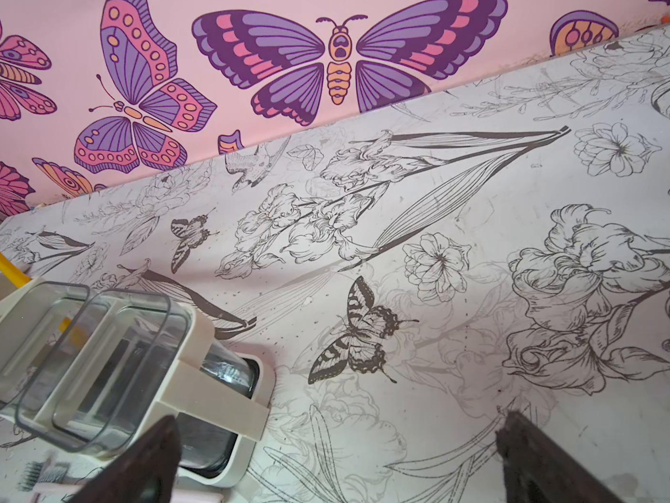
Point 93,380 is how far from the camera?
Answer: Somewhere near 0.205 metres.
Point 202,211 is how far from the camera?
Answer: Somewhere near 0.433 metres.
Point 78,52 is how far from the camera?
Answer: Somewhere near 0.448 metres.
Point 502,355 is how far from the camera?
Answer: Somewhere near 0.213 metres.
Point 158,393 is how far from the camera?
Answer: Somewhere near 0.161 metres.
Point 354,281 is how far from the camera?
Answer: Somewhere near 0.287 metres.
